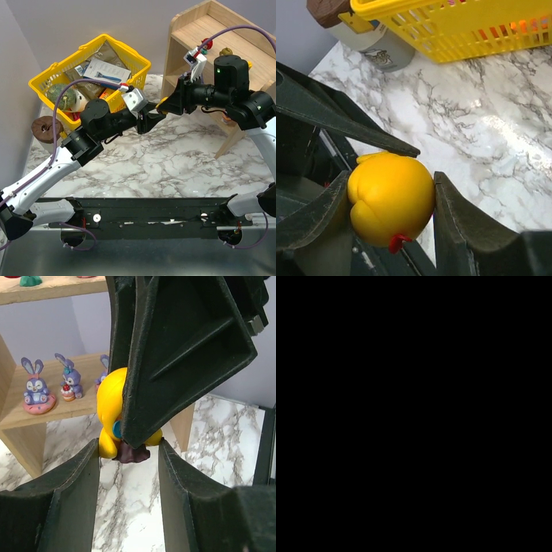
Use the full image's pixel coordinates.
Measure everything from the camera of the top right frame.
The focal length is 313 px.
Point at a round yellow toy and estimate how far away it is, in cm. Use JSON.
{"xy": [390, 196], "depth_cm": 11.5}
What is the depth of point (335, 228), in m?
0.09
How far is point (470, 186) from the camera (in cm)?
54.5
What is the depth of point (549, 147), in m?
0.50
